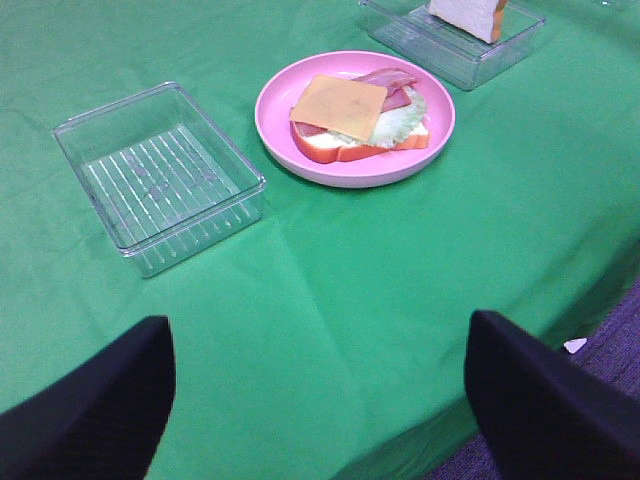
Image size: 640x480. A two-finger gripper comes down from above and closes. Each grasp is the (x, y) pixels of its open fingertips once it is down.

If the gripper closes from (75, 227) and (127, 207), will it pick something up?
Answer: Yes

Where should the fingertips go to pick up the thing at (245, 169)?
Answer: [[195, 151], [235, 139]]

